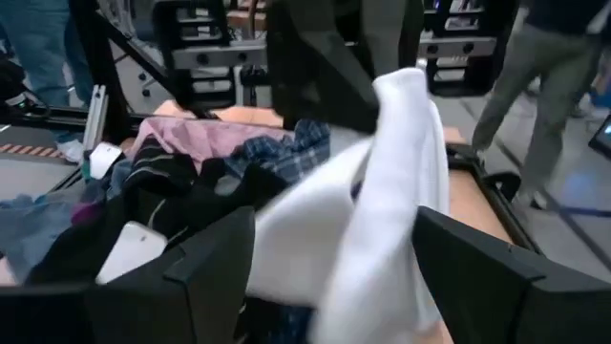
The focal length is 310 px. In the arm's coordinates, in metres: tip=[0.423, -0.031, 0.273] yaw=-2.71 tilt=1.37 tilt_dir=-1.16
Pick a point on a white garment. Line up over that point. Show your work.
White garment: pixel (383, 182)
Going straight down, the gripper lands at: (335, 224)
Error right in the picture ≈ 0.013 m
Error up in the picture ≈ 0.000 m
Picture right, in the arm's axes = (cos(yaw), sin(yaw)) = (cos(-2.71), sin(-2.71)) = (-0.908, -0.418)
Picture up, in the arm's axes = (-sin(yaw), cos(yaw)) = (0.418, -0.908)
Move = error right × picture right + error up × picture up = 0.013 × (-0.908, -0.418) + 0.000 × (0.418, -0.908) = (-0.012, -0.005) m
Target = tip + move = (0.423, -0.031) + (-0.012, -0.005) = (0.411, -0.036) m
Distance to move = √((-0.012)² + (-0.005)²) = 0.013 m
Already lined up (within 0.02 m)? 0.013 < 0.02, so yes
